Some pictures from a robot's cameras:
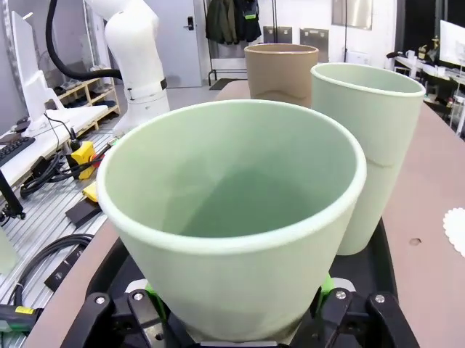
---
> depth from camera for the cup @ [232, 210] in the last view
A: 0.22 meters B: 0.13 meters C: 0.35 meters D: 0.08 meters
B
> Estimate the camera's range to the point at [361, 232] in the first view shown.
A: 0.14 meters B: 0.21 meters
B
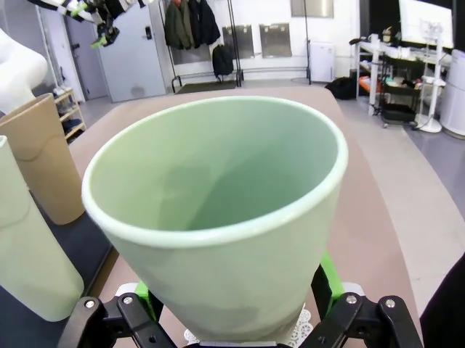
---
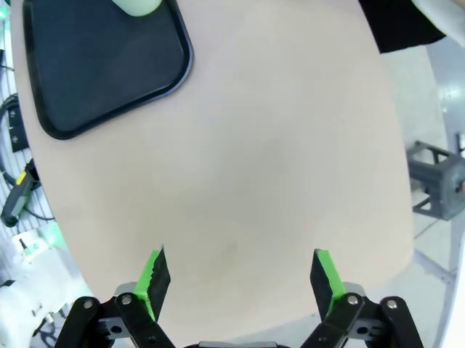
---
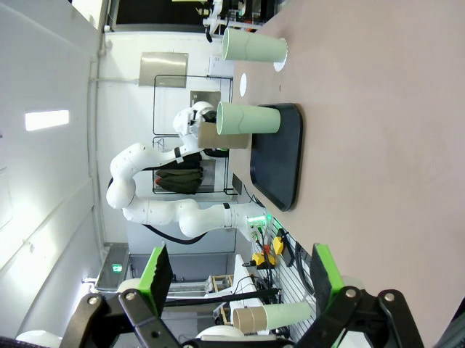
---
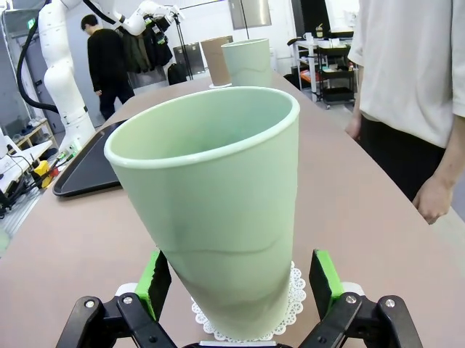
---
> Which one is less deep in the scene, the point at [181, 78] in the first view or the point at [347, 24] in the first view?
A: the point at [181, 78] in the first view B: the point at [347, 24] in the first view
B
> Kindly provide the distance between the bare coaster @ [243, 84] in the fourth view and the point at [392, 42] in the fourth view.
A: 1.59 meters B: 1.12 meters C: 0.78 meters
C
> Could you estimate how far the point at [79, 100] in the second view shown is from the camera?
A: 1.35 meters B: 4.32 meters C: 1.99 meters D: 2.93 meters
B
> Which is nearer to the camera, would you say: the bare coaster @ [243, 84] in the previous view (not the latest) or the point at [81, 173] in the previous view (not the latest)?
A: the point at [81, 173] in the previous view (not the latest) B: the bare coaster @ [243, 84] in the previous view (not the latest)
B
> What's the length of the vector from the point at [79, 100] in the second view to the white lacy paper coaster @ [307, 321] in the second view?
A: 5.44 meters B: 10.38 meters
A
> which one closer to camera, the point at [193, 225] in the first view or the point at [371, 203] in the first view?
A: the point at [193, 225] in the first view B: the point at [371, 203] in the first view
A
